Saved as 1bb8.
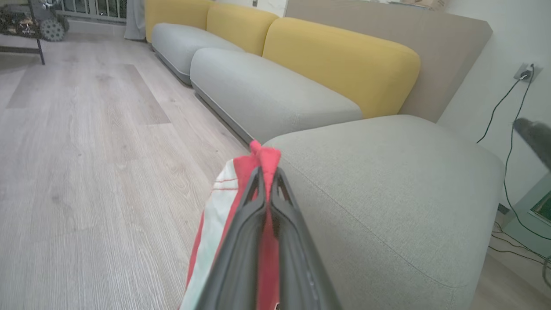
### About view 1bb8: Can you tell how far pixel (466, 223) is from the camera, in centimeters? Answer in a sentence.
The distance between the lens and pixel (466, 223) is 45 cm.

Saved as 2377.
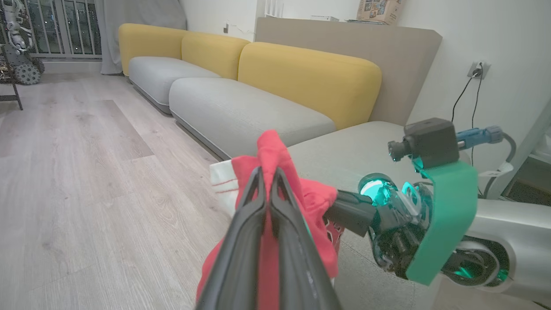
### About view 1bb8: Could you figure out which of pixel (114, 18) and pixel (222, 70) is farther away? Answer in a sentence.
Depth comparison of pixel (114, 18) and pixel (222, 70): the farther is pixel (114, 18).

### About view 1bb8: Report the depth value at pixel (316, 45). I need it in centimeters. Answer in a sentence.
The range from the camera to pixel (316, 45) is 139 cm.

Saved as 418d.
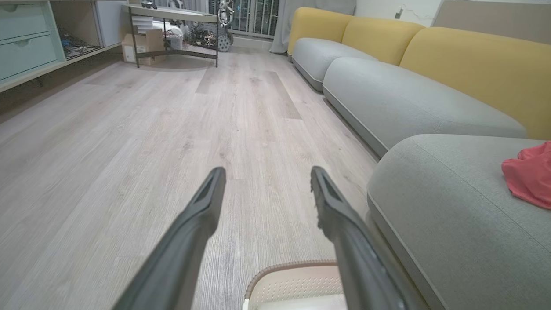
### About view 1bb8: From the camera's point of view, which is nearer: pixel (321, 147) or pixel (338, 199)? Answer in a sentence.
Of pixel (321, 147) and pixel (338, 199), nearest the camera position is pixel (338, 199).

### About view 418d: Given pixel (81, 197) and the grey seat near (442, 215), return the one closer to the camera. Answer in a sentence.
Pixel (81, 197) and the grey seat near (442, 215) differ in depth, and the closer of them is the grey seat near (442, 215).

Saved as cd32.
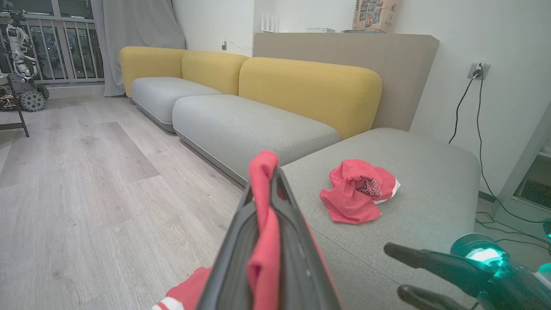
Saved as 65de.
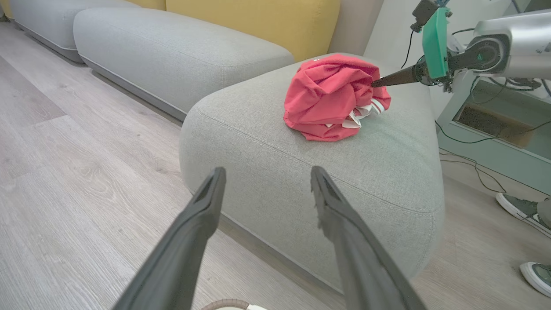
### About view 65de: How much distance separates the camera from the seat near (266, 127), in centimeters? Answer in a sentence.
The camera is separated from the seat near (266, 127) by 41 cm.

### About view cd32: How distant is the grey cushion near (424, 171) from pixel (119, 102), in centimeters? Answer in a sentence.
As the crow flies, pixel (119, 102) to the grey cushion near (424, 171) is 312 cm.

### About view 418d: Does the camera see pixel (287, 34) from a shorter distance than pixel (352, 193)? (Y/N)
N.

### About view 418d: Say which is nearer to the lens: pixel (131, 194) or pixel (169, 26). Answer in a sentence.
Between pixel (169, 26) and pixel (131, 194), the nearer to the camera turns out to be pixel (131, 194).

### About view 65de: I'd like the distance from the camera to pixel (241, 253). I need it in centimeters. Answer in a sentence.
From where the picture was taken, pixel (241, 253) is about 57 cm away.

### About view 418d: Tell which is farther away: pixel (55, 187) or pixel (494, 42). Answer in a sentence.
Comparing how far pixel (55, 187) and pixel (494, 42) are from the camera, the farther is pixel (494, 42).

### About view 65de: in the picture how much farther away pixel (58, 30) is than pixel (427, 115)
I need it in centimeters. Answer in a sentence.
Pixel (58, 30) is more remote from the camera than pixel (427, 115) by 53 cm.

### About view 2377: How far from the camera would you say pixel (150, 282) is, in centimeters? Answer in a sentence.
Relative to the camera, pixel (150, 282) sits at a depth of 63 cm.

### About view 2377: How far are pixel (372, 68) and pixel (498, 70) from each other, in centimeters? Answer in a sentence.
The distance from pixel (372, 68) to pixel (498, 70) is 65 cm.

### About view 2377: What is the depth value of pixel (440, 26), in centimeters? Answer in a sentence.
The depth of pixel (440, 26) is 122 cm.

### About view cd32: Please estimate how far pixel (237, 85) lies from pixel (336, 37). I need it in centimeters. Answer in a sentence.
The distance from pixel (237, 85) to pixel (336, 37) is 94 cm.

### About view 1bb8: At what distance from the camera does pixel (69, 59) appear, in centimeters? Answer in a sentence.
The z-distance from the camera to pixel (69, 59) is 164 cm.

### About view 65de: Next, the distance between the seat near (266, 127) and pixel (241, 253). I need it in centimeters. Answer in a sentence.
A straight line from the seat near (266, 127) to pixel (241, 253) would be 36 cm long.

